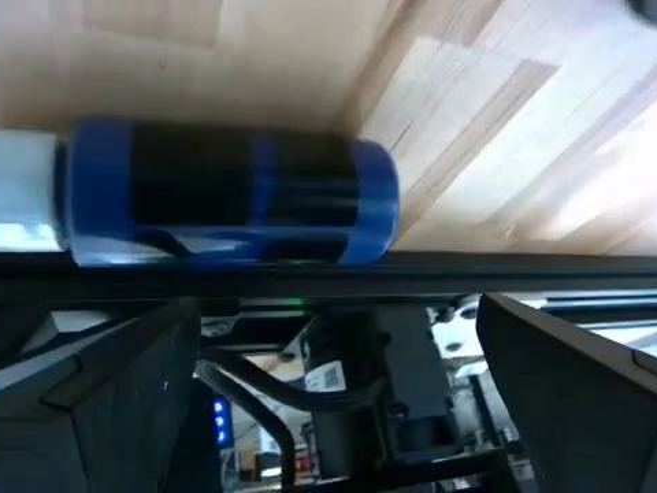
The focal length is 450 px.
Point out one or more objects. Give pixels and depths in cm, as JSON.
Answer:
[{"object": "blue bottle", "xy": [167, 192], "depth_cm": 9.0}]

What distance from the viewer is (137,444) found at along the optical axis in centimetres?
7.5

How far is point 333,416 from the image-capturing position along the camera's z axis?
0.573ft

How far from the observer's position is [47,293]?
5.14 inches

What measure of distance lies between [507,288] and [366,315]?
0.07 metres

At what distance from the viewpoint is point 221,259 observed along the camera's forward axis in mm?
104

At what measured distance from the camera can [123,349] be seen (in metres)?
0.07

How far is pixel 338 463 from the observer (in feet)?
0.55

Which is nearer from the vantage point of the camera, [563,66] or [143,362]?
[143,362]

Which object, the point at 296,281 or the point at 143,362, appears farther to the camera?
the point at 296,281

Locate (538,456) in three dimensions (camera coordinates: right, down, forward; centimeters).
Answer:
(4.3, 4.4, 9.4)

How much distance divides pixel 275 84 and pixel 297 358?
13.7 cm

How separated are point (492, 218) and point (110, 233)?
14.0 centimetres

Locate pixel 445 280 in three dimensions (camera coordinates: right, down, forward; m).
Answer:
(0.050, 0.014, 0.193)

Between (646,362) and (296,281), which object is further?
(296,281)

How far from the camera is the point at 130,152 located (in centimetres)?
9.0

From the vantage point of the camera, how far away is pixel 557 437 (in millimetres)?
88

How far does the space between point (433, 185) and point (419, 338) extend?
5.6 centimetres
